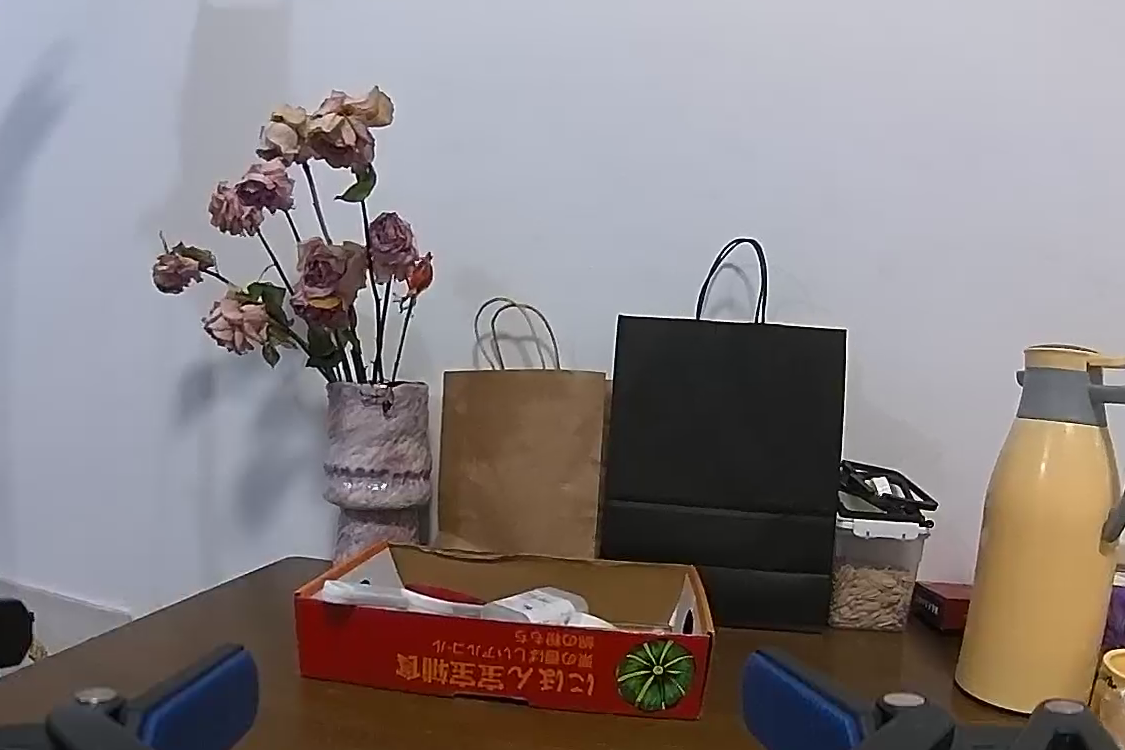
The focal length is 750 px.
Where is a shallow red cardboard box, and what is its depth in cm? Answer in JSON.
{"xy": [502, 668], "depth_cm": 55.2}
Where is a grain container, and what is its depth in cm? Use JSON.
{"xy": [872, 574], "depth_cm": 73.8}
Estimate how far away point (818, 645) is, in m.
0.694
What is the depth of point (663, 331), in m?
0.775
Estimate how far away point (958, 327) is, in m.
0.778
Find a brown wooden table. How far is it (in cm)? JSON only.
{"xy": [462, 743], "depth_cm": 48.8}
